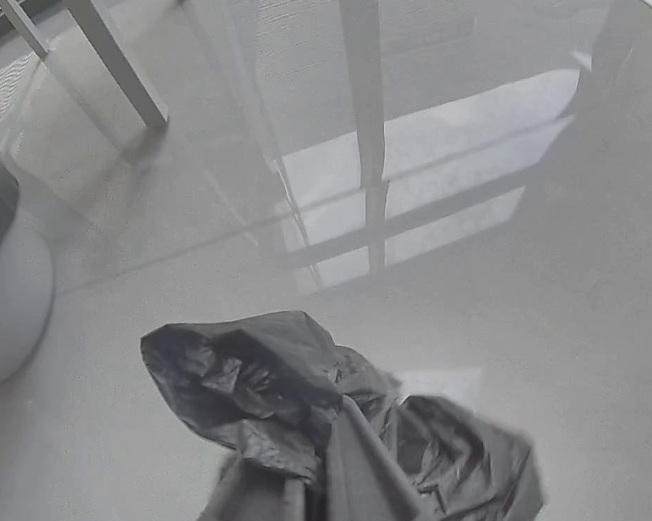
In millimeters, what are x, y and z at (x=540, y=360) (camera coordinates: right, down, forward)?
(151, 74, 233)

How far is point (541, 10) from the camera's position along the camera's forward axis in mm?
381

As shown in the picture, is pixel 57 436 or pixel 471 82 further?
pixel 471 82

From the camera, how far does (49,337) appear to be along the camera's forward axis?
295 millimetres

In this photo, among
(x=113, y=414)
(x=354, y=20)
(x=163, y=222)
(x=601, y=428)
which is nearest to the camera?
(x=601, y=428)

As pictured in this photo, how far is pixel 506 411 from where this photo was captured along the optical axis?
0.225 meters

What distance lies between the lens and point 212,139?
36.2 centimetres

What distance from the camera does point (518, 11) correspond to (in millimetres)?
385

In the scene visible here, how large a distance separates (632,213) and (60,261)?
0.558 metres

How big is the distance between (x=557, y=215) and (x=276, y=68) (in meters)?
0.346

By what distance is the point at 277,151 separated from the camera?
34.1 centimetres

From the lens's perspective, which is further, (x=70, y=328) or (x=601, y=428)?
(x=70, y=328)

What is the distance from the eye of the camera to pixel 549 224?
10.60 inches

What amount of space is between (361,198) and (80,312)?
28.4 cm

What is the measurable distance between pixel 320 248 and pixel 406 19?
34.2cm

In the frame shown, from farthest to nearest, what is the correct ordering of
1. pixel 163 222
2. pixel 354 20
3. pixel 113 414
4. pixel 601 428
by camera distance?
pixel 354 20, pixel 163 222, pixel 113 414, pixel 601 428

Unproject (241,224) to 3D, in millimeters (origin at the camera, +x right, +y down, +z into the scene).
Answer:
(-75, -31, 313)

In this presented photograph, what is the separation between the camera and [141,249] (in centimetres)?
31.8

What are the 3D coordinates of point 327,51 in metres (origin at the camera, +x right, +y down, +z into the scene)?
(0.004, -0.253, 0.394)

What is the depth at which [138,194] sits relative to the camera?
346 millimetres

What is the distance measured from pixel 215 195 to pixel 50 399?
24.8 centimetres

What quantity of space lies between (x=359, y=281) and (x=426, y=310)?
0.177ft

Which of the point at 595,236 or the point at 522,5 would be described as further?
the point at 522,5
